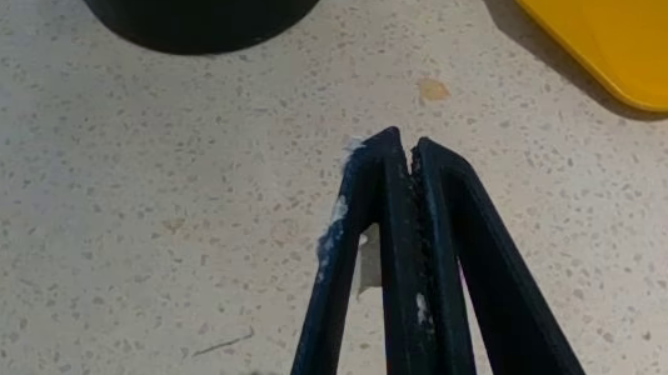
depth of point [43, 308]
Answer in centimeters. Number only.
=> 33.1
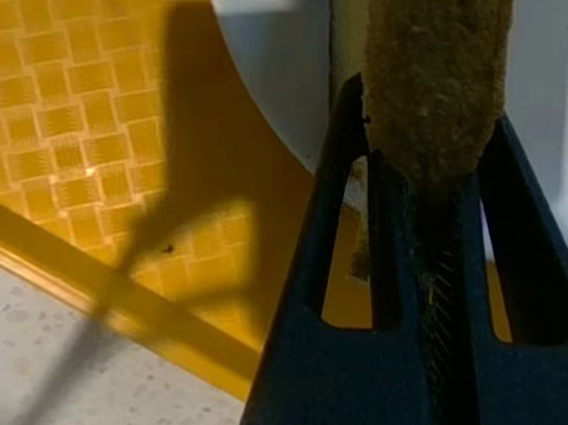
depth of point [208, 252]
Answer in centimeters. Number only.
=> 24.0
